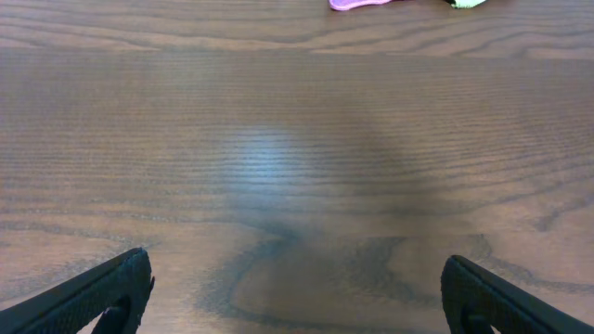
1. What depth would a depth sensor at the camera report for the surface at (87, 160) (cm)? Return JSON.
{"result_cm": 21}
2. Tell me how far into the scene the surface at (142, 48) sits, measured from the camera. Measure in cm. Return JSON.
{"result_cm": 27}
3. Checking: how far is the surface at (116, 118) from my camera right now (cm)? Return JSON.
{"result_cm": 23}
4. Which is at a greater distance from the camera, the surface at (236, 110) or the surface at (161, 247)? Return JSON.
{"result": "surface at (236, 110)"}
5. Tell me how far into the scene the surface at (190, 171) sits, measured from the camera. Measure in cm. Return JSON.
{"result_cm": 21}
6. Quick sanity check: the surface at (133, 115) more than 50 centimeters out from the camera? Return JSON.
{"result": false}
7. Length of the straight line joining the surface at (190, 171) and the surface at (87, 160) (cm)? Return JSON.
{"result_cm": 7}
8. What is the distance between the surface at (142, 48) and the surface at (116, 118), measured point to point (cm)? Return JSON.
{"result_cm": 8}
